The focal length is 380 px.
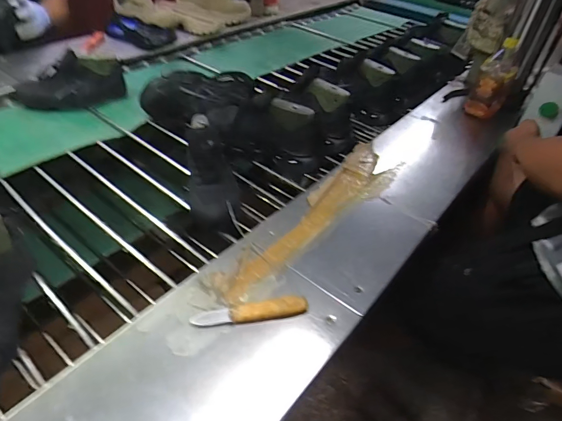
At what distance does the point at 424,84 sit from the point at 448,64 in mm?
136

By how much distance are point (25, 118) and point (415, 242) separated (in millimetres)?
949

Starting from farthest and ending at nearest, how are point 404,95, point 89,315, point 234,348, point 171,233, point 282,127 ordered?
point 404,95 > point 89,315 > point 282,127 > point 171,233 > point 234,348

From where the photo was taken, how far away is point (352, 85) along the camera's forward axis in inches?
40.72

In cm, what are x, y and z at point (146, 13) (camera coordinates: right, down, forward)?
(-46.0, -67.8, 131.0)

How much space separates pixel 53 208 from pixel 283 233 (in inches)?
26.83

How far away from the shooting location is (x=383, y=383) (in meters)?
1.190

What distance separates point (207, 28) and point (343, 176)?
0.924 m

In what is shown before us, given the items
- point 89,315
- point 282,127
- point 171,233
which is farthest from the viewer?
point 89,315

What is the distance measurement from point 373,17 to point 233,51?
2.791ft

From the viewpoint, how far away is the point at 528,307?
2.148 feet

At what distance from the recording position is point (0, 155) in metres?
0.812

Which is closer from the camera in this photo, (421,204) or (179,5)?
(421,204)

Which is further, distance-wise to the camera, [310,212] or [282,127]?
[282,127]

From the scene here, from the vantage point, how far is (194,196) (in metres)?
0.719

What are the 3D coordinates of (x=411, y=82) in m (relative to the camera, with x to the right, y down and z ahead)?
(0.393, -0.389, 1.156)

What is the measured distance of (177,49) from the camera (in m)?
1.319

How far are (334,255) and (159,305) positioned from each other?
0.951ft

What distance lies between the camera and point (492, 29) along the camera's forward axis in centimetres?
102.5

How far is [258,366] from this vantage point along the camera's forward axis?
48.8cm

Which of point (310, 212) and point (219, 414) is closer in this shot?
point (219, 414)

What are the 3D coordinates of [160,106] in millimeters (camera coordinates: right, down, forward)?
(-303, -260, 956)

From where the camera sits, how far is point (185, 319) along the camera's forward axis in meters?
0.527
